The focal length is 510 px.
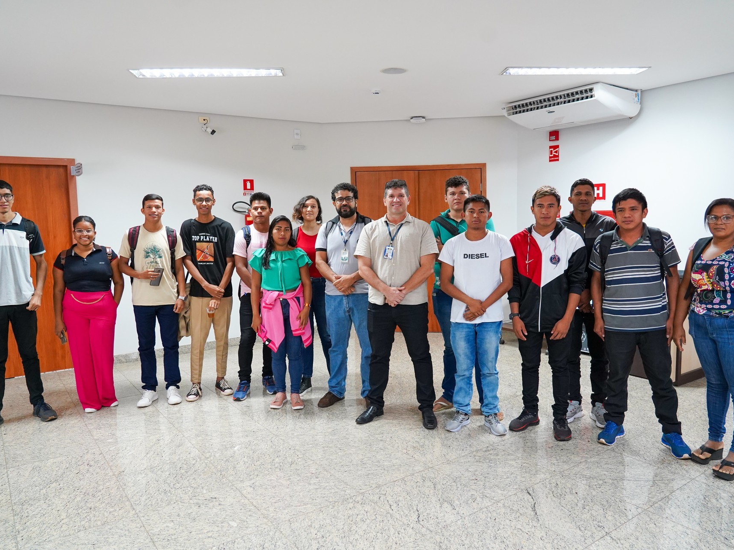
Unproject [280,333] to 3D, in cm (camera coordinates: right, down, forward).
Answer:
(-64, 43, 378)

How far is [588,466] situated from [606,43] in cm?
302

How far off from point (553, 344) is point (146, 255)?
3.04 meters

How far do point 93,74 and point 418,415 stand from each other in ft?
12.6

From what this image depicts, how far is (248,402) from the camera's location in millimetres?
4049

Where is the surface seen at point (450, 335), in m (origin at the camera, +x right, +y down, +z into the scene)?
(0.57, 0.41, 3.46)

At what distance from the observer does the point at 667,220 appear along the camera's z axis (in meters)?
5.07

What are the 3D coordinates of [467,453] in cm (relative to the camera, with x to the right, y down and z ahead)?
(60, 107, 305)

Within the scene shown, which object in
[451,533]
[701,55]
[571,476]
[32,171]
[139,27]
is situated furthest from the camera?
[32,171]

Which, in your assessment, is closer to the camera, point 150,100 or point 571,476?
point 571,476

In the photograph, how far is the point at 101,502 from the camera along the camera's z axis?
2.61m

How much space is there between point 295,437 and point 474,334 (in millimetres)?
1351

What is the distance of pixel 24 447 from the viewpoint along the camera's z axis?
3294 millimetres

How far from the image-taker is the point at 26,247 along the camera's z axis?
12.0 feet

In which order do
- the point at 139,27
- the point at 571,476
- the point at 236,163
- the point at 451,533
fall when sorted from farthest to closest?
the point at 236,163 > the point at 139,27 > the point at 571,476 > the point at 451,533

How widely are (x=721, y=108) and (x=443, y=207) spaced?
301 centimetres

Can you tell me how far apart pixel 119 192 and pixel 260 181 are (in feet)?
5.18

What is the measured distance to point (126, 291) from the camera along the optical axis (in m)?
5.49

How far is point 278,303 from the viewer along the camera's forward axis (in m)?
3.77

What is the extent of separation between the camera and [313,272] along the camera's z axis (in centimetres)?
407

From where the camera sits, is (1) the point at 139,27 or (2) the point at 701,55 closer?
(1) the point at 139,27

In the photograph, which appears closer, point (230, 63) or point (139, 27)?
point (139, 27)

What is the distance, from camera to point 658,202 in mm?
5126
